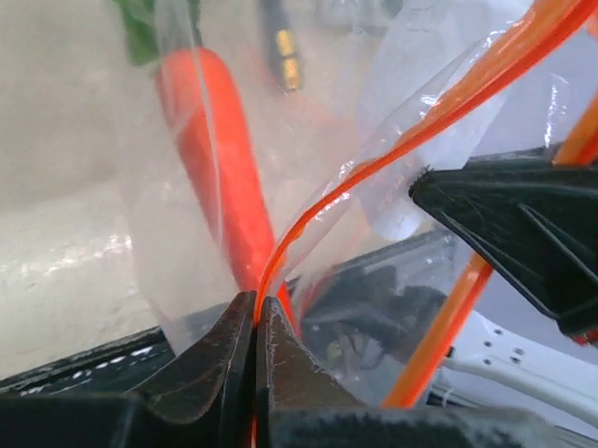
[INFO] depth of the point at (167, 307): 16.7 inches
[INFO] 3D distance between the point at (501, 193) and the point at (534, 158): 0.8 inches
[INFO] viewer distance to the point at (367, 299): 24.1 inches
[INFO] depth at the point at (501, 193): 6.8 inches
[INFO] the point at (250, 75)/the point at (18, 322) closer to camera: the point at (18, 322)
